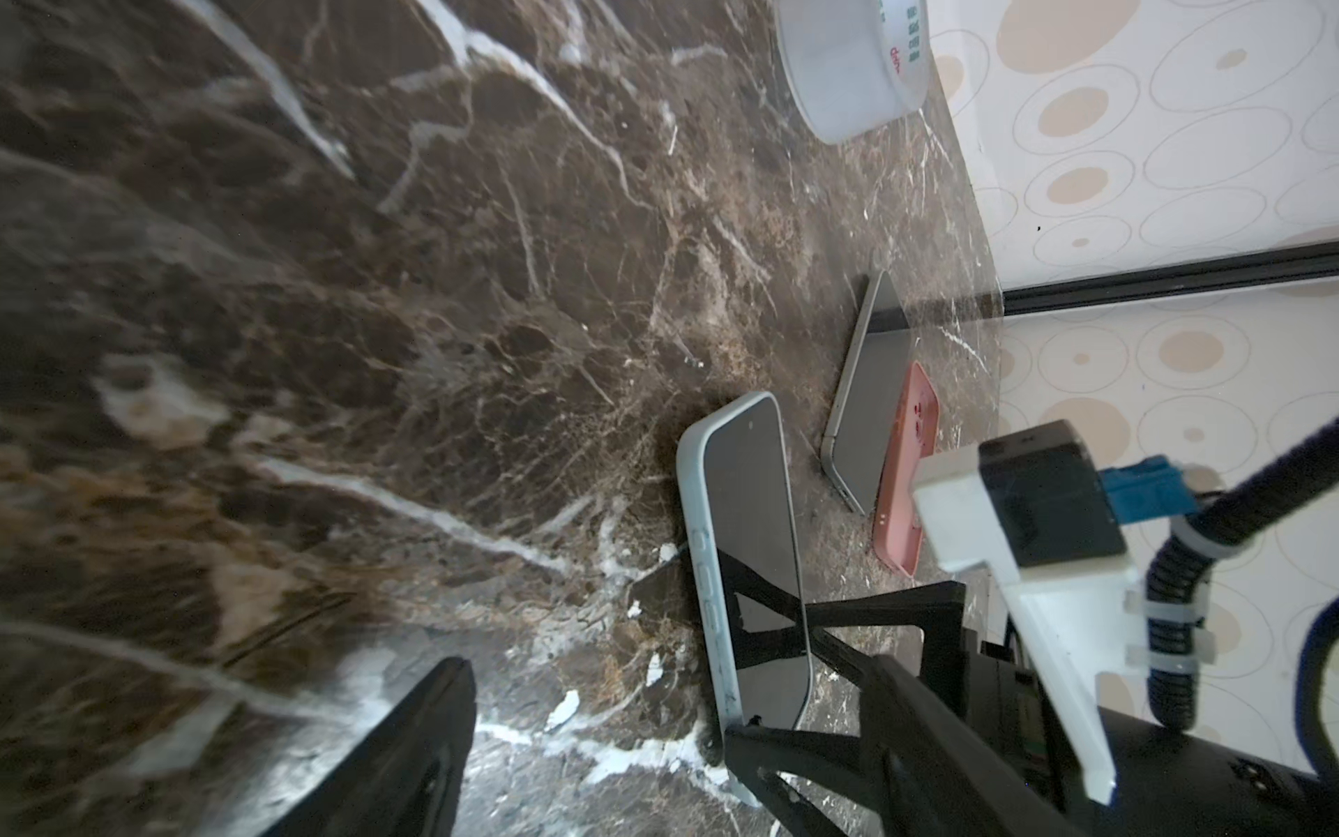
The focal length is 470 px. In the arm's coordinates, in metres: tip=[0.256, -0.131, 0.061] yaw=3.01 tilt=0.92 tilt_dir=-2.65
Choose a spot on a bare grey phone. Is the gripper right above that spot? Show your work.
Bare grey phone: pixel (869, 406)
Going straight down, the gripper lands at: (515, 617)
Error right in the picture ≈ 0.244 m
Error up in the picture ≈ 0.063 m
Picture right, in the arm's axes = (cos(yaw), sin(yaw)) = (cos(3.01), sin(3.01)) = (-0.991, 0.131)
Picture up, in the arm's axes = (-sin(yaw), cos(yaw)) = (-0.131, -0.991)
Move = error right × picture right + error up × picture up = 0.244 × (-0.991, 0.131) + 0.063 × (-0.131, -0.991) = (-0.250, -0.030) m
Target = tip + move = (0.256, -0.131) + (-0.250, -0.030) = (0.006, -0.161) m
Length of the move = √((-0.250)² + (-0.030)²) = 0.252 m
Lined up (within 0.02 m)? 0.252 ≥ 0.02, so no
